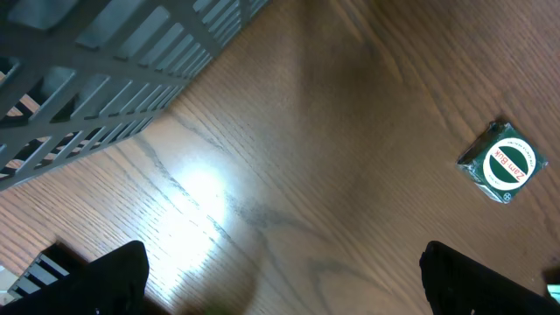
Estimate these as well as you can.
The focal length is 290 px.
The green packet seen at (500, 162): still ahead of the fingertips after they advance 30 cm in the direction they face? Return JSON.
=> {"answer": false}
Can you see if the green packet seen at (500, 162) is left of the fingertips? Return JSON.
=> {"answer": false}
